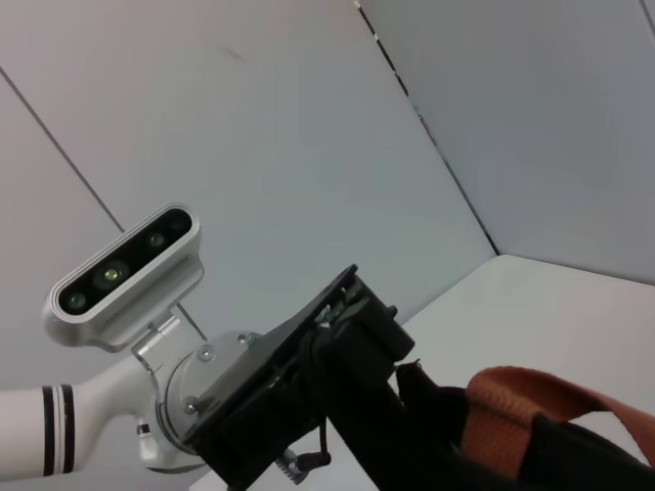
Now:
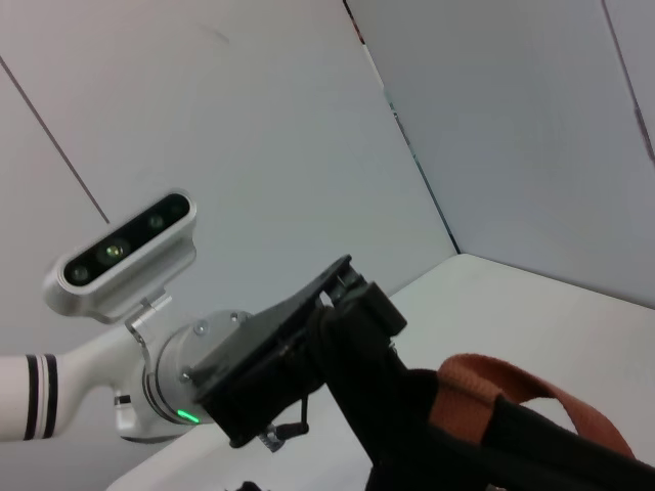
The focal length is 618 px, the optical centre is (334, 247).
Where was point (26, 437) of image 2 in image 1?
[45, 473]
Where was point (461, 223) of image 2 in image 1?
[497, 223]
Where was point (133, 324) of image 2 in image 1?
[139, 352]
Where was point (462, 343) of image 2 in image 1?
[506, 349]
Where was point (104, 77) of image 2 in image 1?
[122, 102]
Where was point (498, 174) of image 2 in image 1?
[533, 168]
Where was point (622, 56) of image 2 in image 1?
out of view
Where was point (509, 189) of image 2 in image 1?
[545, 183]
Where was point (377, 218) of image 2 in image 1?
[409, 224]
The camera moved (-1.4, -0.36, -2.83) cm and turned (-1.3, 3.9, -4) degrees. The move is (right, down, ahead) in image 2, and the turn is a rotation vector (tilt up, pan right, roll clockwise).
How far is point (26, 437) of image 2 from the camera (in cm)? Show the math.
Match in image 1: (45, 473)
Lens distortion: small
Without the rotation = (45, 473) rotated by (1.3, -3.9, 4) degrees = (-21, 442)
Disparity in x = -21 - 26 = -47 px
Pixels from centre = -21 - 334 = -355 px
Depth = (focal length · move right - pixels from centre · move ahead) / disparity = (618 · (-1.4) - (-355) · (-2.83)) / (-47) = (-865.2 - 1004.65) / (-47) = -1869.85 / (-47) = 39.8 cm
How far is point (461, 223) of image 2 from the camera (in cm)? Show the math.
Match in image 1: (497, 223)
Lens distortion: small
Without the rotation = (497, 223) rotated by (1.3, -3.9, 4) degrees = (455, 219)
Disparity in x = 455 - 461 = -6 px, too small to triangulate
Estimated depth ≈ 89.7 cm
